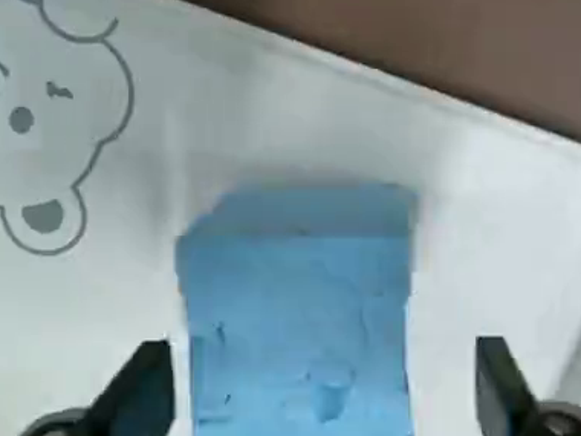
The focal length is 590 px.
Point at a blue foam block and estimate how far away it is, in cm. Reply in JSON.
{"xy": [292, 273], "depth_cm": 14.6}
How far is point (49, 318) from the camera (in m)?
0.212
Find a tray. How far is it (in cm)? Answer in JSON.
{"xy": [64, 112], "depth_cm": 20.0}
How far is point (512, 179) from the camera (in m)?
0.196
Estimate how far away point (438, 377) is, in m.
0.208
